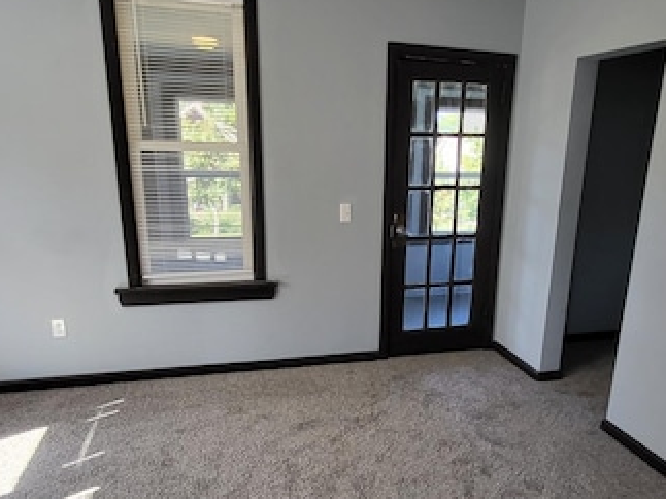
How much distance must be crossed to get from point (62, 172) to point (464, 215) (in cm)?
259

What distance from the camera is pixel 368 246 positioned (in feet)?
11.7

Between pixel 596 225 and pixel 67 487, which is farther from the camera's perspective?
pixel 596 225

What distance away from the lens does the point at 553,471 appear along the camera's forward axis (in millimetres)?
2399

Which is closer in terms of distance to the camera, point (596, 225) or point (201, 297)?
point (201, 297)

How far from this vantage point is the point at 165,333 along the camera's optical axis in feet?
11.0

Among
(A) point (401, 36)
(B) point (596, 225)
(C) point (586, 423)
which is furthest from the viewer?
(B) point (596, 225)

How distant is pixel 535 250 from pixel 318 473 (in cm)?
207

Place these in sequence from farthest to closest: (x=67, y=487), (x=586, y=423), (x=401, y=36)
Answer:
(x=401, y=36)
(x=586, y=423)
(x=67, y=487)

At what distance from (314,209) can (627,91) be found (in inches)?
98.6

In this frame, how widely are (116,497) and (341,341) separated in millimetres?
1794

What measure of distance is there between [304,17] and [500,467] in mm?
2741

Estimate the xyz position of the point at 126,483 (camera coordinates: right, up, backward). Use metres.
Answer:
(-0.94, -1.09, -2.33)

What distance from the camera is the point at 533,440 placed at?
2668mm

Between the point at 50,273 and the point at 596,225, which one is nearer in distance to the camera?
the point at 50,273

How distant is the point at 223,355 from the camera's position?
3463 mm

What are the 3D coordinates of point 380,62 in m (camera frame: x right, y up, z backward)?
(0.31, 1.14, -3.36)

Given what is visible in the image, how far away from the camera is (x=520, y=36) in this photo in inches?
141

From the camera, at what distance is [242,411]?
297 cm

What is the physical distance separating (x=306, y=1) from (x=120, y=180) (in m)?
1.51

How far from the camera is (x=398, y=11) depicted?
3.34 metres

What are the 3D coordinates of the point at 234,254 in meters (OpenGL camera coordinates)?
(-0.63, -0.06, -3.38)

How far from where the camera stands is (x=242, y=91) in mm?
3200
